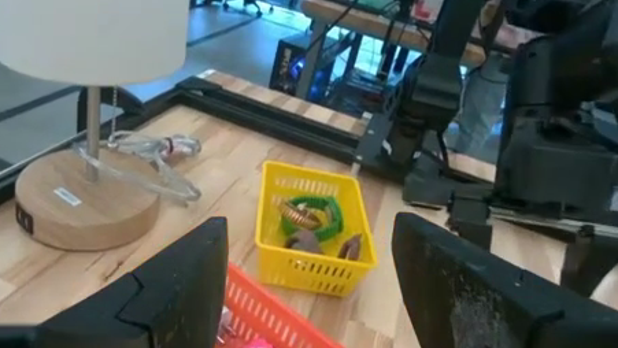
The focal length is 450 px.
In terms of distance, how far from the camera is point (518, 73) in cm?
32.8

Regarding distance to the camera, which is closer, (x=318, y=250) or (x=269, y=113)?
(x=318, y=250)

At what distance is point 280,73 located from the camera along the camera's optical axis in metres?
2.581

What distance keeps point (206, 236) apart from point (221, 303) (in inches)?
0.63

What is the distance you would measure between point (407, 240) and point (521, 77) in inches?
10.66

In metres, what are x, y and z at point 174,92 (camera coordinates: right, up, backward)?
(-0.225, 0.136, -0.721)

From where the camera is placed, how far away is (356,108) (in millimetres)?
2631

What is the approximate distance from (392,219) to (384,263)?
9.4 centimetres

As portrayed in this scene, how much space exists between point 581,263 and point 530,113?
105mm

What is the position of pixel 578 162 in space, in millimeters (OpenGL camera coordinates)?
(156, 7, -268)

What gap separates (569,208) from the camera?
0.308m

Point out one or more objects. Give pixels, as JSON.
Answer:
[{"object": "green ring", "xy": [307, 208]}]

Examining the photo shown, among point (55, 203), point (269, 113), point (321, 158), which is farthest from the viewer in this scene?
point (269, 113)

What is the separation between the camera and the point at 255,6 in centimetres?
459.9

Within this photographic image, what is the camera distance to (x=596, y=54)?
260 mm

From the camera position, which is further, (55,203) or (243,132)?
(243,132)

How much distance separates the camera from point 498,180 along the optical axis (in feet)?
1.039

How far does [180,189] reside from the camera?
1.646 feet
